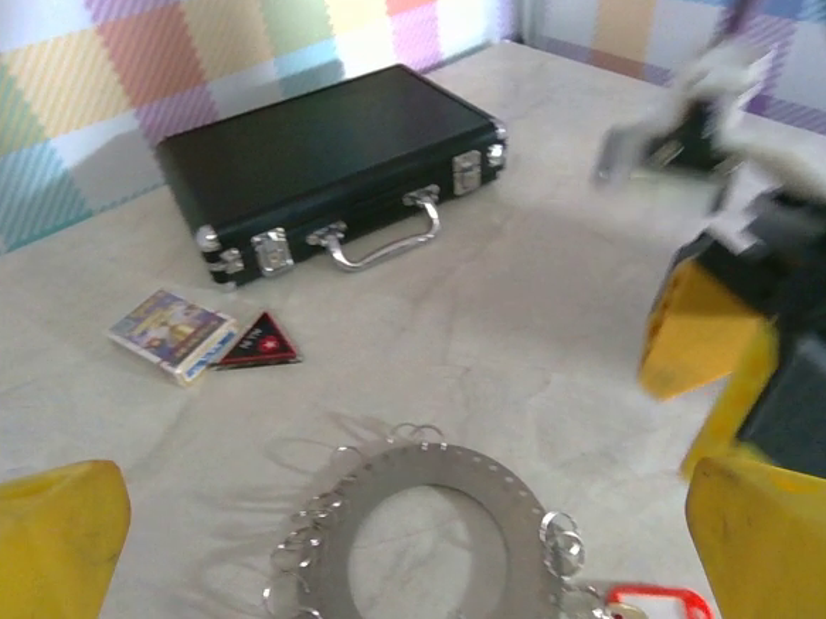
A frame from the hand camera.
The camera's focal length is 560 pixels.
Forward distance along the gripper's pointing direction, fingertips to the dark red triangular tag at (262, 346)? 28.6 cm
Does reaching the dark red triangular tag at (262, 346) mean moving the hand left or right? Left
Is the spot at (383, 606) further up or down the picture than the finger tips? Down
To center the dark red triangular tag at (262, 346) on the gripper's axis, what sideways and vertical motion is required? Left 10.4 cm, down 15.5 cm
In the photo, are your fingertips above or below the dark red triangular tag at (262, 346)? Below
